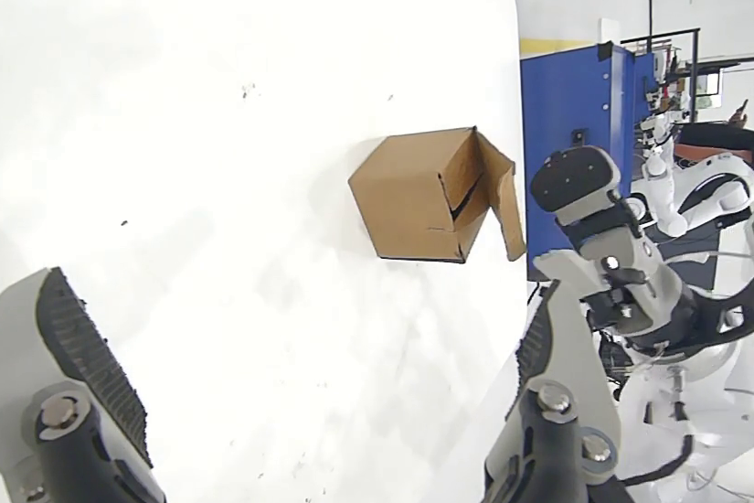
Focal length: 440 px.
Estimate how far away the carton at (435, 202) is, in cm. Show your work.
True size ≈ 10.6 cm
Edges: (427, 132), (442, 262)
Apparent size = √((442 - 427)² + (262 - 132)²) = 131 px
Distance = focal length × true size / apparent size = 440 × 10.6 / 131 = 35.6 cm
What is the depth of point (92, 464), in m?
0.068
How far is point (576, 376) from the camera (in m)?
0.091
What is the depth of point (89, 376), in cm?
8.1
